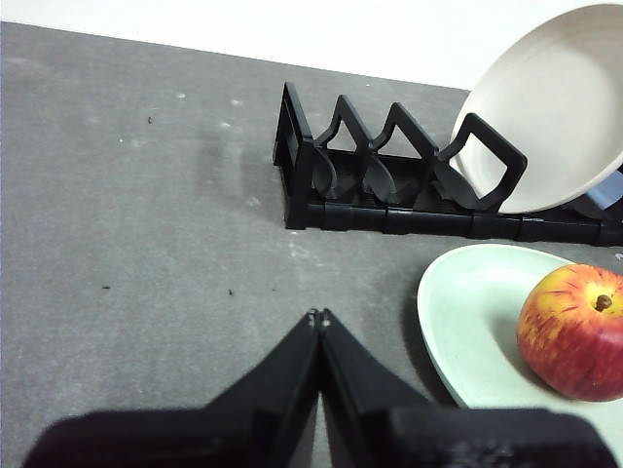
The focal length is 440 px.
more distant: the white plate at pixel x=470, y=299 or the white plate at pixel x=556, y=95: white plate at pixel x=556, y=95
